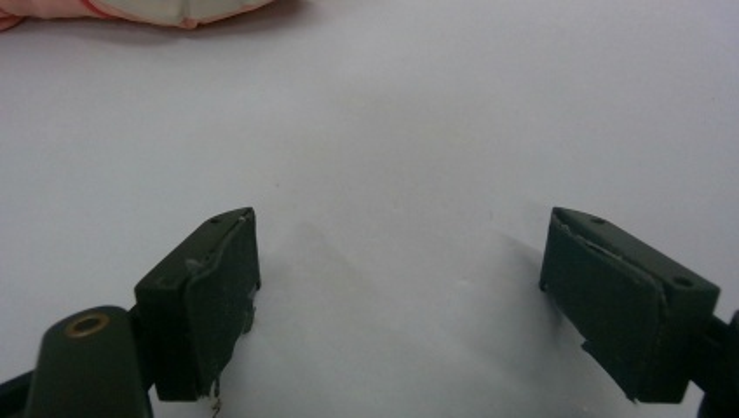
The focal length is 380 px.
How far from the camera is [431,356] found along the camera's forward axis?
105mm

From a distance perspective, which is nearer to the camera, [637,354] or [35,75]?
[637,354]

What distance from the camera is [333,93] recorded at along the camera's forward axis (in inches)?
5.81

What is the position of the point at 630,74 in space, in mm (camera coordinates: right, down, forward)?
(105, -54, 151)

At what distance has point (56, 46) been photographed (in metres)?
0.156

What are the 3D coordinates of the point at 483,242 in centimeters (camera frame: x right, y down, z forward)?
(3.7, 1.1, 12.1)

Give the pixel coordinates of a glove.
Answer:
(157, 9)

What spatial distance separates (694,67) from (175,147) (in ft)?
0.668

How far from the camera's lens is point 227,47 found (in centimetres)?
15.9

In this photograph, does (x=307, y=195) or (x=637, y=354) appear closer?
(x=637, y=354)

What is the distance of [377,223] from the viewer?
123 millimetres

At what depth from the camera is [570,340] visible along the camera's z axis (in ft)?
0.353

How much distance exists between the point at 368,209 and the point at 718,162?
0.126m

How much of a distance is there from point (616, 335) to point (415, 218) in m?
0.065

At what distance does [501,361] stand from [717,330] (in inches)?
2.15

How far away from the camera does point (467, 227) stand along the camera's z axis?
123mm

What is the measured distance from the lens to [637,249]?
7.0 cm
